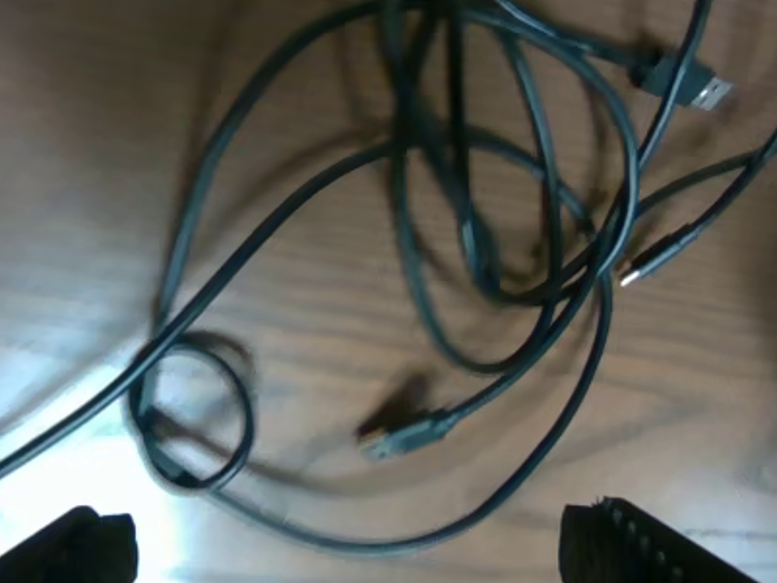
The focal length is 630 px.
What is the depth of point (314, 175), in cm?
20.3
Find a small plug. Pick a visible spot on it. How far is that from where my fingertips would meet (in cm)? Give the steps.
Where the fingertips would meet: pixel (343, 543), depth ≈ 9.5 cm
Small plug: pixel (394, 438), depth ≈ 22.9 cm
Ahead = object depth − fingertip depth = 22.9 − 9.5 = 13.4 cm
Right of the fingertips ≈ 1.7 cm
Down from the fingertips ≈ 0.9 cm
Straight-line distance = √(ahead² + right² + down²) = √(13.4² + 1.7² + 0.9²) = 13.5 cm
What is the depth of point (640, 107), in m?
0.234
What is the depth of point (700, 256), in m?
0.260
